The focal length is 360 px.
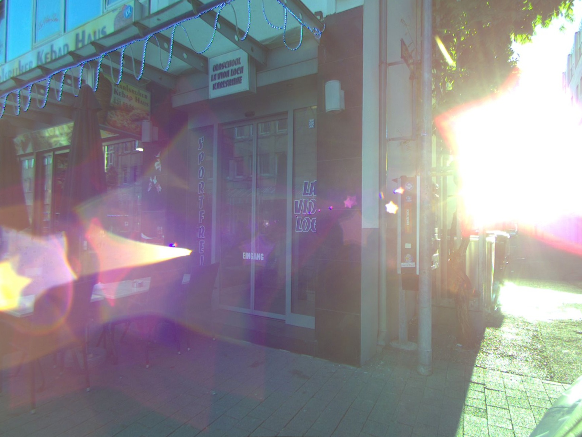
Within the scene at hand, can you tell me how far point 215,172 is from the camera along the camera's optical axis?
5.21 m

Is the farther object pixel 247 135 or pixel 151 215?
pixel 247 135

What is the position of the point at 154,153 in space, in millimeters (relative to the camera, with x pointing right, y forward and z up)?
(-2049, 5357, 943)

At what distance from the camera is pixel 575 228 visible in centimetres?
4325

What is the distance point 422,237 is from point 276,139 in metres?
4.16

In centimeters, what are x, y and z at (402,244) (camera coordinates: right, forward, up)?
(122, 396, -28)

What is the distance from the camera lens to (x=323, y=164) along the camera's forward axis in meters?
3.90

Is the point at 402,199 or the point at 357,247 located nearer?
the point at 357,247

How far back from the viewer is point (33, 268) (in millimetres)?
5176

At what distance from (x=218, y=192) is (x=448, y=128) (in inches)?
144

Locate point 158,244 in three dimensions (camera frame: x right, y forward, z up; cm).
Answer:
(-192, 519, -36)

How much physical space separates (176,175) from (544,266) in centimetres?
1595

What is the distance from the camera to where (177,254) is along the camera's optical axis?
530 centimetres

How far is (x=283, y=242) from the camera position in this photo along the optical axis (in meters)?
7.10

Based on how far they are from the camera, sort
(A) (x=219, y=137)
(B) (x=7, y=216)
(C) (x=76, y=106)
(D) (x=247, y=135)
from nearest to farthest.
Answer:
(C) (x=76, y=106), (B) (x=7, y=216), (A) (x=219, y=137), (D) (x=247, y=135)

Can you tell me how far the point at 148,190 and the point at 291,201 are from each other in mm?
2287

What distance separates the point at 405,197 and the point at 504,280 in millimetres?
8391

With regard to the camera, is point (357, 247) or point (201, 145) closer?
point (357, 247)

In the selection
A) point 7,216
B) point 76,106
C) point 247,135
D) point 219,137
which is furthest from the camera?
point 247,135

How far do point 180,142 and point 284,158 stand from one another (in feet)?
7.54

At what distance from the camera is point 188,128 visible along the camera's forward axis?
215 inches

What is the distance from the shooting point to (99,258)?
202 inches

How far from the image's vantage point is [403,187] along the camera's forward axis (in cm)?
398
